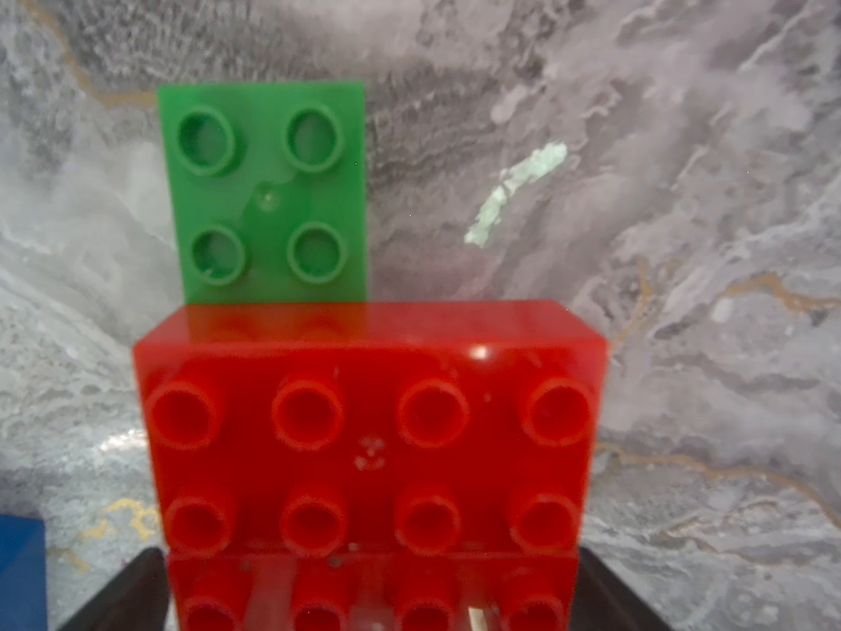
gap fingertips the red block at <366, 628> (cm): 2.3
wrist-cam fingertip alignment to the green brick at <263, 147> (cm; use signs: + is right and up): [-1.5, 7.9]
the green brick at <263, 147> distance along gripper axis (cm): 1.0
